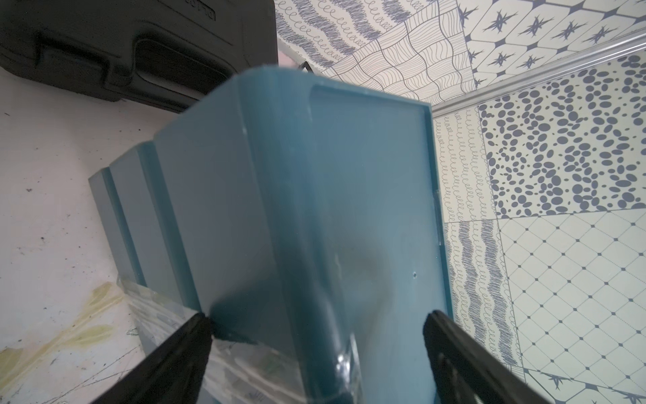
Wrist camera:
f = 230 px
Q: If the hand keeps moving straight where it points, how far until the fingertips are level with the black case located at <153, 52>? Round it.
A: 0.18 m.
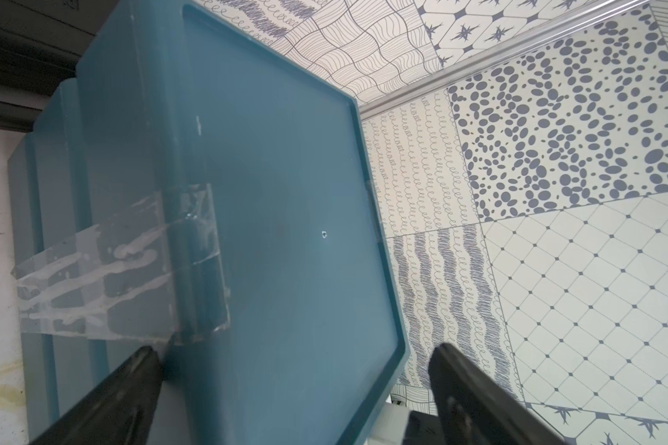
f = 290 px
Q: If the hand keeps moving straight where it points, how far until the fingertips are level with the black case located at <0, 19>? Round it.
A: 0.16 m.
